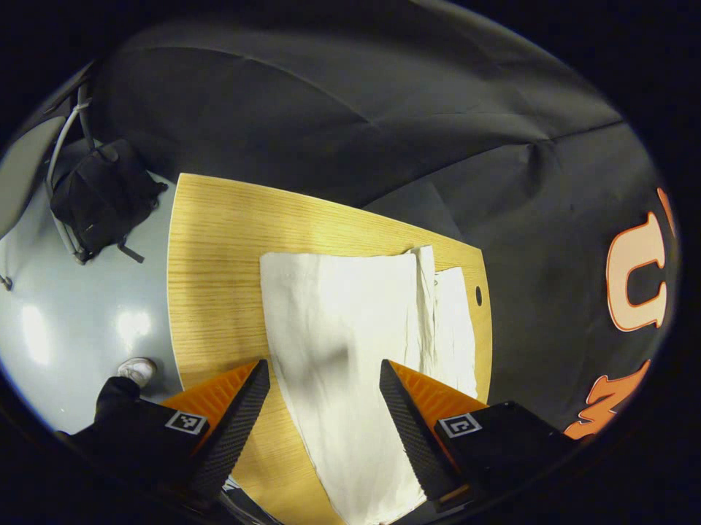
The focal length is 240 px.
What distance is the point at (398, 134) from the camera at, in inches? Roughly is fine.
The depth is 18in.
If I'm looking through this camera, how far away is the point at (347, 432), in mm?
The point at (347, 432) sits about 178mm away.
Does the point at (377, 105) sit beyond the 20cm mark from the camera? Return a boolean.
True
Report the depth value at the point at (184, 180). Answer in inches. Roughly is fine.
Maybe 5in.
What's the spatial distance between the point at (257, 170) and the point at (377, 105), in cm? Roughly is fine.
It comes to 46cm.
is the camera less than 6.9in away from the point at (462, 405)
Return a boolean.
True
